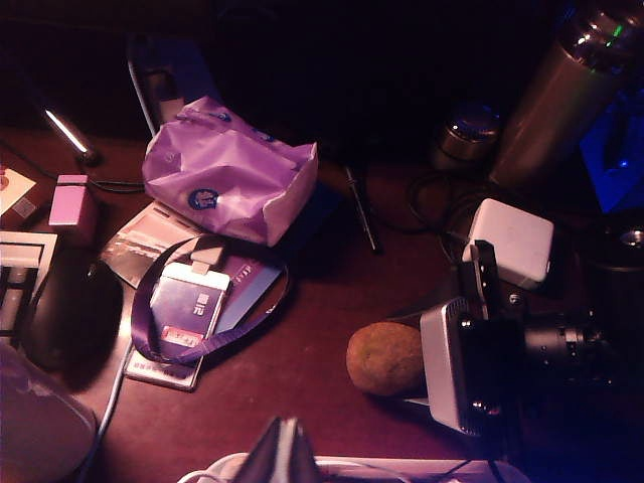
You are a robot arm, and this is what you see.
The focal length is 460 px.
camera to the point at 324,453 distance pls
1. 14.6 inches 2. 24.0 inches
1
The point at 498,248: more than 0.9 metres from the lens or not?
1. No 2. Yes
1
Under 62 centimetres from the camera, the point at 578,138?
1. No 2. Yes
2
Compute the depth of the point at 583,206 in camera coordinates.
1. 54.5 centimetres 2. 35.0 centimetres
1
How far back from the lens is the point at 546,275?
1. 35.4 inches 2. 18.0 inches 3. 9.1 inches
2
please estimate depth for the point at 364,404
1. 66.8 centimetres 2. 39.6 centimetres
2
